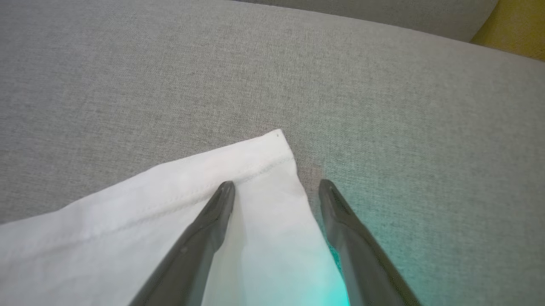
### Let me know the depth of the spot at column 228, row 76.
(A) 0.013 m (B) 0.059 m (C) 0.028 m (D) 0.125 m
(D) 0.125 m

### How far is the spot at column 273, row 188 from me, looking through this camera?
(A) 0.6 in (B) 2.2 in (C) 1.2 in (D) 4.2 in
(D) 4.2 in

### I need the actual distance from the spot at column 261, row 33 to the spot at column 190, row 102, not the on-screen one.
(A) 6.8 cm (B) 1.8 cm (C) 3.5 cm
(A) 6.8 cm

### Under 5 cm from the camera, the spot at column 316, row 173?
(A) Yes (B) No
(B) No

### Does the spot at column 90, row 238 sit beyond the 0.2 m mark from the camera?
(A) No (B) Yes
(A) No

